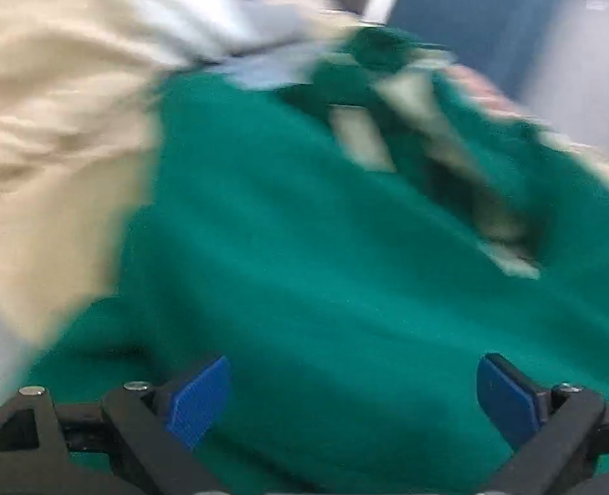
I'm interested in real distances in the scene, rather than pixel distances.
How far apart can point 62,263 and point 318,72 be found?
25.8 centimetres

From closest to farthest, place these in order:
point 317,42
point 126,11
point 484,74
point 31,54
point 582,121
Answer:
point 31,54
point 126,11
point 317,42
point 484,74
point 582,121

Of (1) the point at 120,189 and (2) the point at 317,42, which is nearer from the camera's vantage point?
(1) the point at 120,189

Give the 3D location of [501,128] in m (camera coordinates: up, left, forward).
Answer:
(0.106, -0.172, 0.394)

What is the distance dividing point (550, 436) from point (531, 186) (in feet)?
1.12

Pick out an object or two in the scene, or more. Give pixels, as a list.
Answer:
- green sweatshirt (356, 245)

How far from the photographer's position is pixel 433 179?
0.39 metres

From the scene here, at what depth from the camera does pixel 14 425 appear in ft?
0.26

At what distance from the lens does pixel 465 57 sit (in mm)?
1238

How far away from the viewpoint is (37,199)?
0.28 meters

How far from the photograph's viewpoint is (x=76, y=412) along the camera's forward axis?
0.09 metres

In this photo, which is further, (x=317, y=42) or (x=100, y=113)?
(x=317, y=42)

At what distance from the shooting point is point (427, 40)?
1.26 m

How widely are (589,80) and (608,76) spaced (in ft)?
0.33

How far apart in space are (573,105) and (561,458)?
7.962ft

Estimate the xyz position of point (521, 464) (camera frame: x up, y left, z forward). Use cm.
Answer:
(-3.5, -3.4, 6.7)

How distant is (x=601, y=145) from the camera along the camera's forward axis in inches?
81.06

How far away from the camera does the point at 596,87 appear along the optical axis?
6.292 feet
